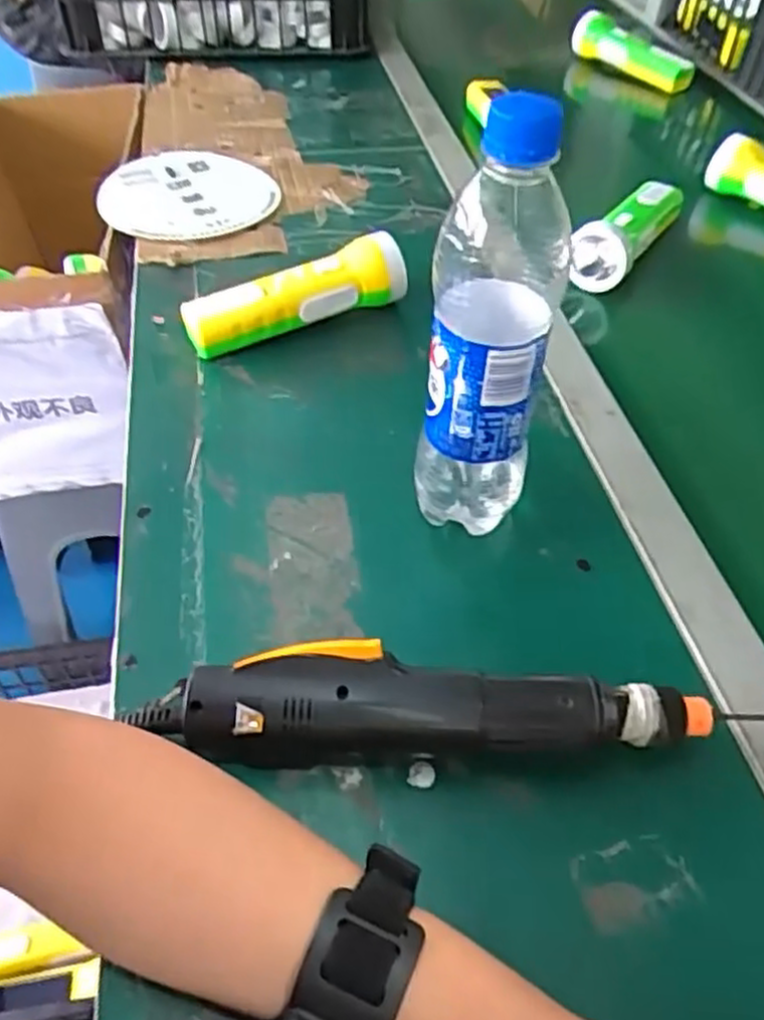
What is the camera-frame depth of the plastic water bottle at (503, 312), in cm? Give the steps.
Edge pixels: (537, 92), (444, 525)
True span across the view ≈ 22.7 cm
Span in the image = √((537 − 444)² + (525 − 92)²) = 443 px
Focal length ≈ 770 px
Depth = focal length × true span / span in the image = 770 × 22.7 / 443 = 39.5 cm
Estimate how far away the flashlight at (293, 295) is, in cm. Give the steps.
Edge pixels: (186, 334), (405, 261)
True span across the view ≈ 17.5 cm
Span in the image = √((405 − 186)² + (334 − 261)²) = 231 px
Depth = focal length × true span / span in the image = 770 × 17.5 / 231 = 58.3 cm
